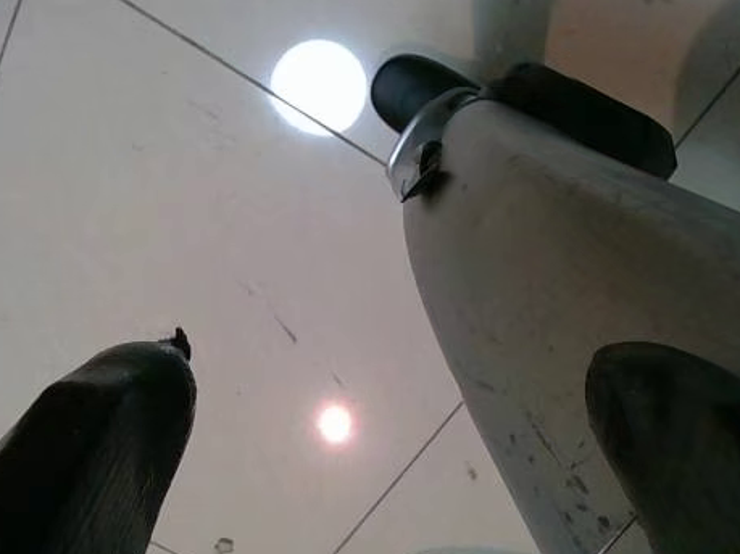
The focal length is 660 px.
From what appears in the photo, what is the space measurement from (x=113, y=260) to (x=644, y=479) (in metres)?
0.69

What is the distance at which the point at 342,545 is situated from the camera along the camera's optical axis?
33.99 inches

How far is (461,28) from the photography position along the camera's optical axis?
60.0cm

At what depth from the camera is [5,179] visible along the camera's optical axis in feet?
2.19

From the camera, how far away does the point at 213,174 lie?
654 mm

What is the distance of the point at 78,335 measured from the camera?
0.74 metres

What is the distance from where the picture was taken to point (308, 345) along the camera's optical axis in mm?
726

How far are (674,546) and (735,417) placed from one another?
0.02 metres

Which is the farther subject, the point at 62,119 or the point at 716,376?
the point at 62,119

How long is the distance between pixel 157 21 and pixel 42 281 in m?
0.32

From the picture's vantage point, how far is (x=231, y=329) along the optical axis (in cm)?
71.8

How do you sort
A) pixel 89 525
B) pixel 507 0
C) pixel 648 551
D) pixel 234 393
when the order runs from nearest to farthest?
1. pixel 89 525
2. pixel 648 551
3. pixel 507 0
4. pixel 234 393

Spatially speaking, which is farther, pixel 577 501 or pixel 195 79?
pixel 195 79

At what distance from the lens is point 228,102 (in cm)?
63.1

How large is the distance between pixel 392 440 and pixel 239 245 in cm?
30.1

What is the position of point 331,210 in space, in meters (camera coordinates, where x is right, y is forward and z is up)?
(-0.040, 0.663, 0.067)

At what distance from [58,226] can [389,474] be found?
48.6 centimetres

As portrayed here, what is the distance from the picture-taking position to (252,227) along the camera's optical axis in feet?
2.20

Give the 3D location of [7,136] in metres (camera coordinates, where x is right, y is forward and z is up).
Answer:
(-0.368, 0.648, 0.143)

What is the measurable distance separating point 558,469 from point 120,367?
3.03 inches

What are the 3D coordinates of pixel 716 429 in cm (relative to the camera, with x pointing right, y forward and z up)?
(3.9, 7.5, -1.7)

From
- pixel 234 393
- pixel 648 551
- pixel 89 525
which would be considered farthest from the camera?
pixel 234 393

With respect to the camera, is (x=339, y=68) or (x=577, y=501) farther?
(x=339, y=68)
